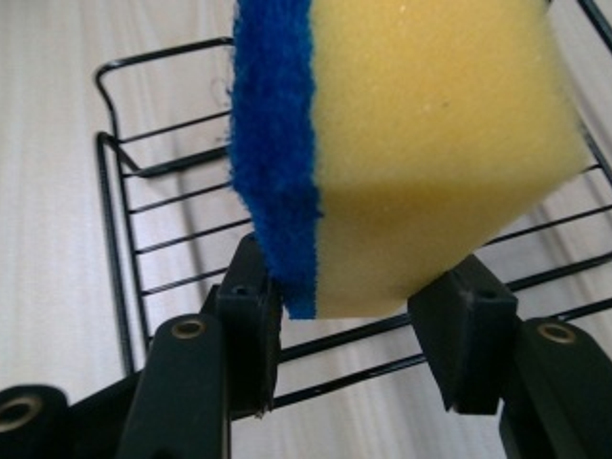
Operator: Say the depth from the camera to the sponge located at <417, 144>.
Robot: 1.5 in.
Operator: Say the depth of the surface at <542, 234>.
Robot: 7.6 in.
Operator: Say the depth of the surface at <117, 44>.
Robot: 9.8 in.
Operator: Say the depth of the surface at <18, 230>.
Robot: 8.3 in.
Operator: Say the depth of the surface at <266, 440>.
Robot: 6.7 in.
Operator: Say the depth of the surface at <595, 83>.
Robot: 8.5 in.
